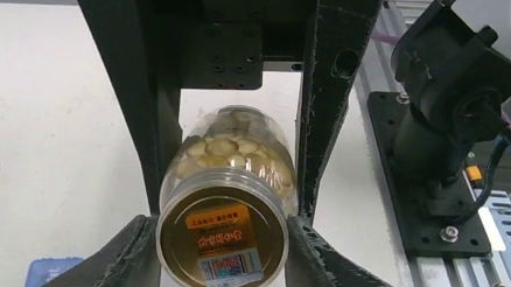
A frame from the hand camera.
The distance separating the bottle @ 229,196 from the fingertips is 2.1 cm.
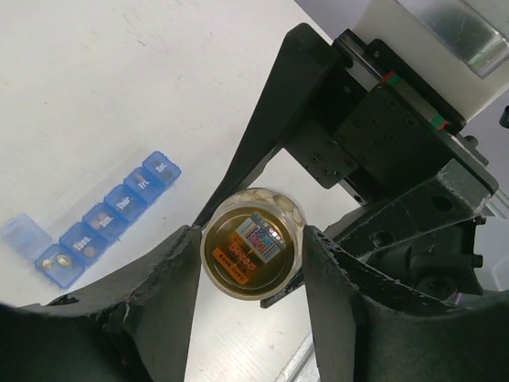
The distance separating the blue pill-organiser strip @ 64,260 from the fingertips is 26.3 cm.
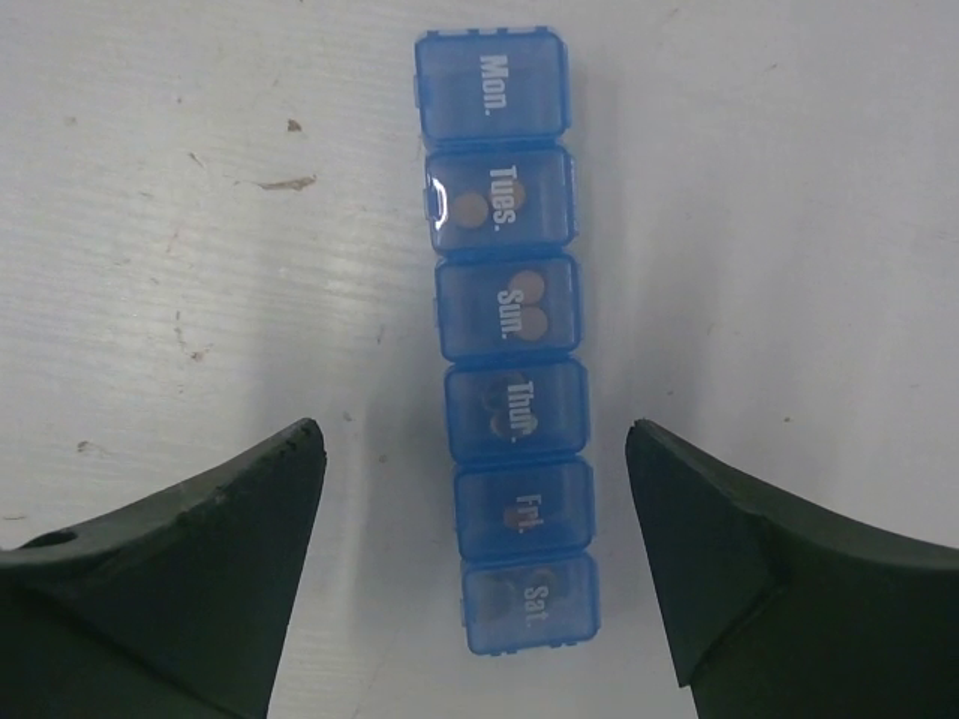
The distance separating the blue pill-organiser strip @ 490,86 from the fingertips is 8.9 cm.
